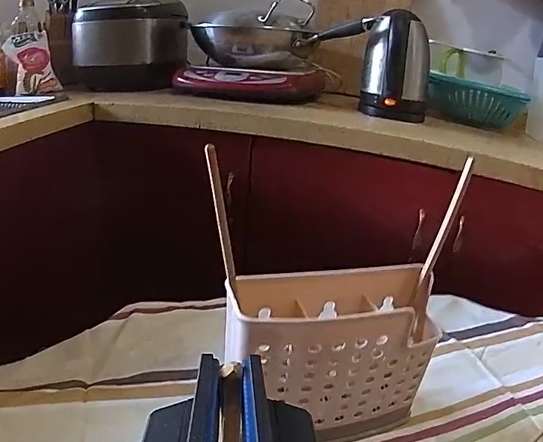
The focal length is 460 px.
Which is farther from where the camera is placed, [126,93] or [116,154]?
[126,93]

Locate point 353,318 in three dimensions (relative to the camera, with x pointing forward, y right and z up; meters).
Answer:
(0.327, 0.060, -0.070)

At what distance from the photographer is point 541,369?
0.502 meters

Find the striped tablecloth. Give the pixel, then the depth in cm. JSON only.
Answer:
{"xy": [7, 432], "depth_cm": 34.0}

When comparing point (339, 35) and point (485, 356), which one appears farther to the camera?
point (339, 35)

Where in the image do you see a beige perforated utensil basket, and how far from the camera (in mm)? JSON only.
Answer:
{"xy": [336, 365], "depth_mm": 344}

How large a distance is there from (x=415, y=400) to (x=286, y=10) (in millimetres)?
853

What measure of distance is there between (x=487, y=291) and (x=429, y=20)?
31.37 inches

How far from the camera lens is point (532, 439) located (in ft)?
1.277

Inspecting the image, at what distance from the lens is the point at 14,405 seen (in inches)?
14.65

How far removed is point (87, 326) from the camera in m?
1.007

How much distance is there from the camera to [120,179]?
3.144ft

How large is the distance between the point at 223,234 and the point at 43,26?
1111 millimetres

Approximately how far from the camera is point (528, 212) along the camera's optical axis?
75.7 centimetres

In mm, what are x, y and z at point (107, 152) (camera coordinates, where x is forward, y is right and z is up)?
(942, -349, 151)

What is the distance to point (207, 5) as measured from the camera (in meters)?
1.347

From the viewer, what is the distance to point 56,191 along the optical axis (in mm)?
838

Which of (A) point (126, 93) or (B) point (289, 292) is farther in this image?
(A) point (126, 93)

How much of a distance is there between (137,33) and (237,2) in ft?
1.507
